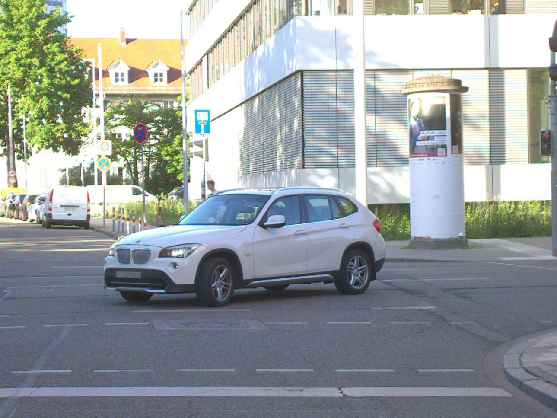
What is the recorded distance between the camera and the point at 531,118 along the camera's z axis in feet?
157

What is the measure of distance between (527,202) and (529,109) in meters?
7.70

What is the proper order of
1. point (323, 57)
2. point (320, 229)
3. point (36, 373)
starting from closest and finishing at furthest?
point (36, 373), point (320, 229), point (323, 57)

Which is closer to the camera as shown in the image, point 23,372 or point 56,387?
point 56,387

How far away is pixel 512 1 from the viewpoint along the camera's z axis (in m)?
49.8

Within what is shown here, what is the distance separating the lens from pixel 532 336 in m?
15.9

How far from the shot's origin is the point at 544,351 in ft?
47.3

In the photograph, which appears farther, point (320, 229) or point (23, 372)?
point (320, 229)

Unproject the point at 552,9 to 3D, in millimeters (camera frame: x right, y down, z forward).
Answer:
(8823, -6386, 47979)

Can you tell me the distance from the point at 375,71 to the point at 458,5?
587 cm

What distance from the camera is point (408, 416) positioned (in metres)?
10.5

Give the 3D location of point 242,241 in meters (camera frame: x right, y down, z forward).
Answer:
(-0.47, 0.43, 19.35)

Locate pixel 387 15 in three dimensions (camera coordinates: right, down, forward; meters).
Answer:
(3.48, -6.11, 47.26)

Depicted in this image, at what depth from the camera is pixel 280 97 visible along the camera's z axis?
2182 inches

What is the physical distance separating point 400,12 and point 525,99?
254 inches

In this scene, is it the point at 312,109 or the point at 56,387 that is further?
the point at 312,109

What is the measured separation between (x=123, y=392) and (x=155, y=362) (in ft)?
6.44

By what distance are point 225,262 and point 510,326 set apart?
4130 mm

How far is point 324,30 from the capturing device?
1850 inches

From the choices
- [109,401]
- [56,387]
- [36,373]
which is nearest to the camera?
[109,401]

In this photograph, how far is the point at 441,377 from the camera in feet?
41.3

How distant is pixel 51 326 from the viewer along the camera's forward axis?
1685 centimetres

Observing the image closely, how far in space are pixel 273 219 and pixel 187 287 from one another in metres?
1.61
